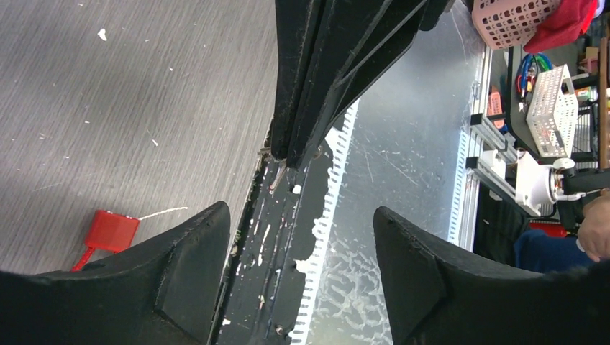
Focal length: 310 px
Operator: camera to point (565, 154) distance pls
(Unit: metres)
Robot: The range from the camera to point (565, 154) is 1.070 metres.
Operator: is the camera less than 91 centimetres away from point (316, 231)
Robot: Yep.
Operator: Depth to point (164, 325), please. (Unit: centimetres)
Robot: The distance between the lens and point (164, 325) is 8.0 centimetres.
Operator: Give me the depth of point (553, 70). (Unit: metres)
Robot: Measured from the camera, point (553, 70) is 1.137 metres away.
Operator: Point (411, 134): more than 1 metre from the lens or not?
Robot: Nope.
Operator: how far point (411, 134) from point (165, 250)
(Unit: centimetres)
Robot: Straight-line distance, point (411, 134) to point (165, 250): 55.8 centimetres.
